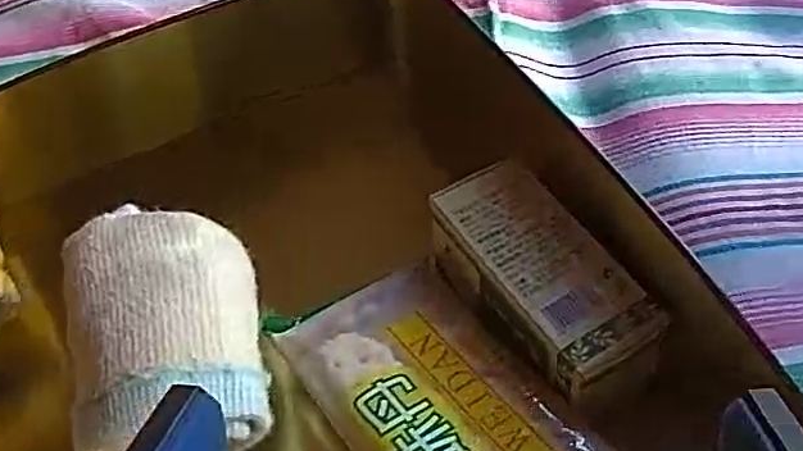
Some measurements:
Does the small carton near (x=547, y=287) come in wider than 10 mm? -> Yes.
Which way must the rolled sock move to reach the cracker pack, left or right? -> Right.
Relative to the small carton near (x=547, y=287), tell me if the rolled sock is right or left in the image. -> Left.
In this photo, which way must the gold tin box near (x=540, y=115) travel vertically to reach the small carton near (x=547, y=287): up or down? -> Down.
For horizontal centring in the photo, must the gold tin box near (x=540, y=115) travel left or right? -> Left.
